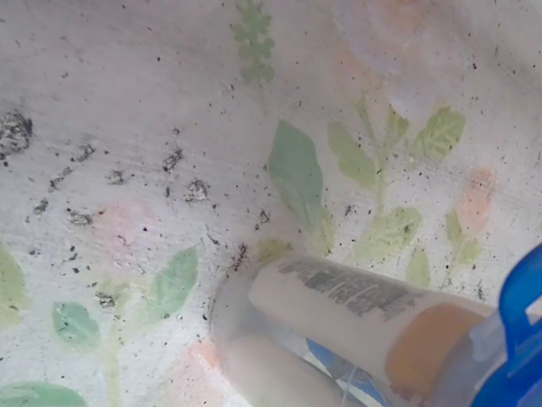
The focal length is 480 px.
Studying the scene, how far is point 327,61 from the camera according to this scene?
0.253 meters

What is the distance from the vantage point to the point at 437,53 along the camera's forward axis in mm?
297

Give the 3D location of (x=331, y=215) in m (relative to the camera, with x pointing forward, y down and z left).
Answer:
(0.263, 0.007, -0.034)

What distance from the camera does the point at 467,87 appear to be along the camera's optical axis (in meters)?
0.317

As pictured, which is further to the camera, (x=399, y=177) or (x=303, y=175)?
(x=399, y=177)

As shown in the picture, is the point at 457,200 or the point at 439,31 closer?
the point at 439,31

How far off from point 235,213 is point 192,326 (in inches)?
2.06

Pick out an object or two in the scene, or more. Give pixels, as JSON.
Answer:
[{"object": "packed clear cup", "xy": [327, 380]}]

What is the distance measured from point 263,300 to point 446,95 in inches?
7.01

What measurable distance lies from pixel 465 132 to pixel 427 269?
91mm

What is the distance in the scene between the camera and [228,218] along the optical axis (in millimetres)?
229

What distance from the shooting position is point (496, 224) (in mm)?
354

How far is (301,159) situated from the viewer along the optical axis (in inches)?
9.78

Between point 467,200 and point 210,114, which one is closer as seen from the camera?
point 210,114

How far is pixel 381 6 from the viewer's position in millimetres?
269

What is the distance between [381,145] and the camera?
0.279m

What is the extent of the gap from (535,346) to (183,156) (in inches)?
6.03

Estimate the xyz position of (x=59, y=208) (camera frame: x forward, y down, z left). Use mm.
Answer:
(191, 3, 77)
